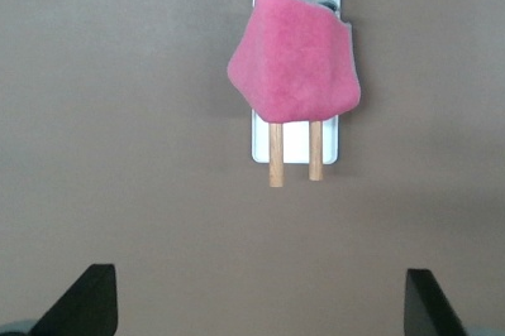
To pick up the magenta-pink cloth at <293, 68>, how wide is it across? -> 5.3 inches, roughly.
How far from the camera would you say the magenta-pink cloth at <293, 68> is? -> Estimated at 19.1 inches.
